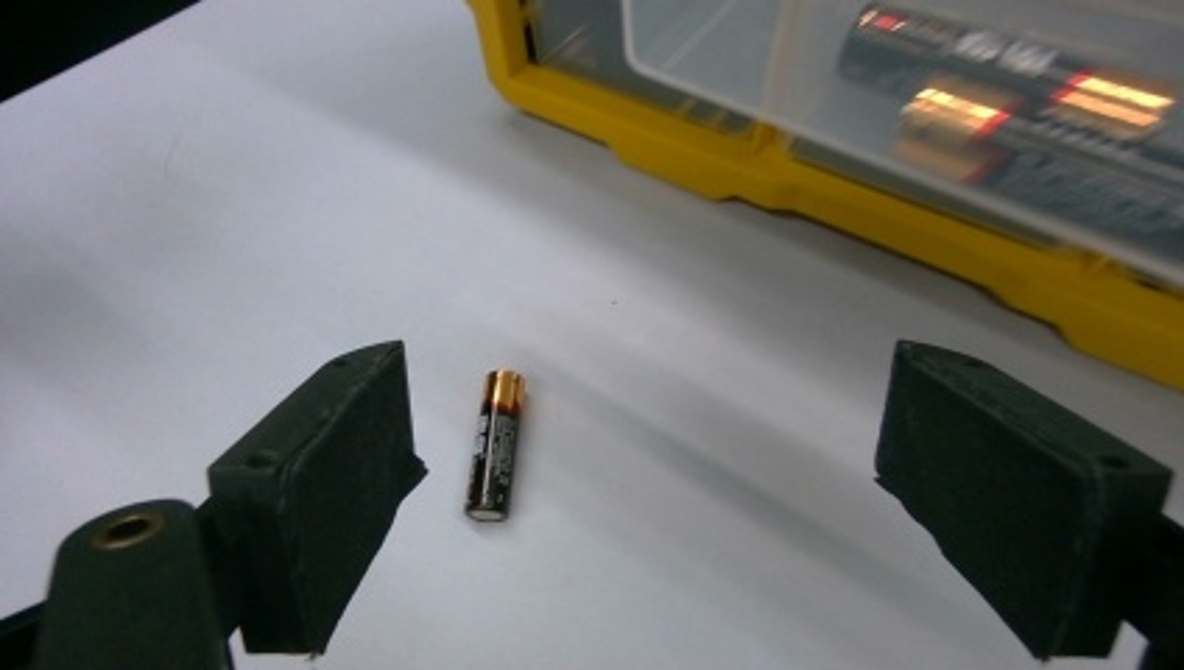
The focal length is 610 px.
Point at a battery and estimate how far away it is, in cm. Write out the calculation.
Position in the image: (490, 475)
Opposite edges: (485, 521), (506, 369)
Apparent span = √((506 − 485)² + (521 − 369)²) = 153 px
Real span ≈ 5.1 cm
Distance = focal length × real span / apparent span = 610 × 5.1 / 153 = 20.3 cm
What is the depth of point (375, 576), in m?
0.184
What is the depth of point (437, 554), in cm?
18.7
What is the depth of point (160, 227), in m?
0.279
